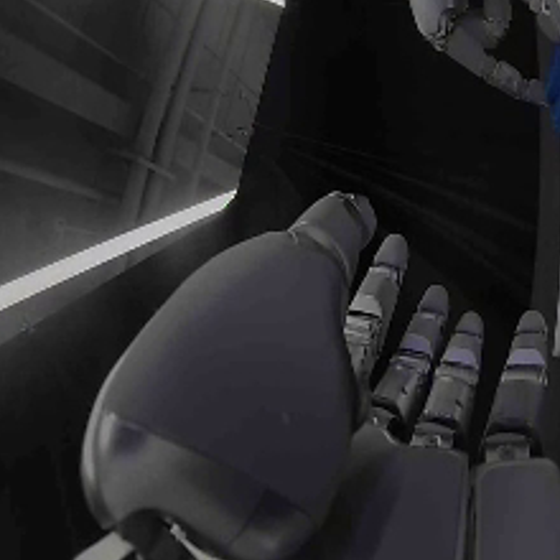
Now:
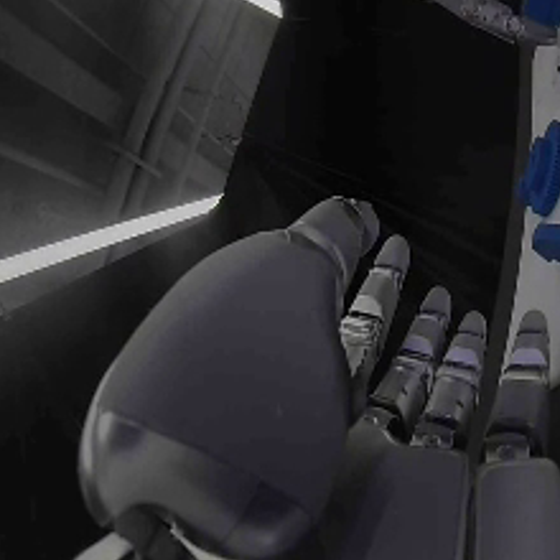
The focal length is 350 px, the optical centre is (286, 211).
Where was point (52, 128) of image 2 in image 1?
[62, 142]
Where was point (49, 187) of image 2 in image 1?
[64, 200]
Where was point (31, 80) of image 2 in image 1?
[38, 96]
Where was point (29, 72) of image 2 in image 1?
[35, 89]
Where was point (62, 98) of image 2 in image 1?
[70, 110]
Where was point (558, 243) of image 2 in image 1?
out of view
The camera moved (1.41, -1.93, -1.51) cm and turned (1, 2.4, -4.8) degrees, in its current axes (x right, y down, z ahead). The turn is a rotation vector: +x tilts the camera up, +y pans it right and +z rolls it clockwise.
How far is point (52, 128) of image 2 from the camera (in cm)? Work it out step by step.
In image 1: (62, 142)
Lens distortion: too large to triangulate
Depth by eye ~ 190.4 cm
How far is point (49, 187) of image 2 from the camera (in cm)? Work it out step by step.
In image 1: (64, 200)
Lens distortion: too large to triangulate
Depth by eye ~ 199.2 cm
